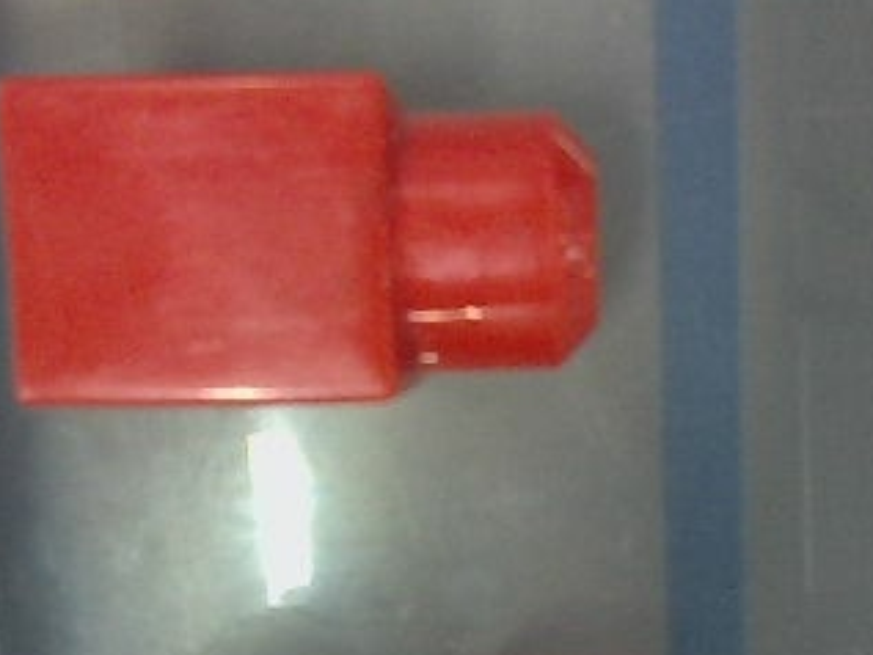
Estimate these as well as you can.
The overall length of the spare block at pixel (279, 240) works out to 5.6 cm.
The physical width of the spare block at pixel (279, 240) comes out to 3.0 cm.
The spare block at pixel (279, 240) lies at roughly 11.8 cm from the camera.
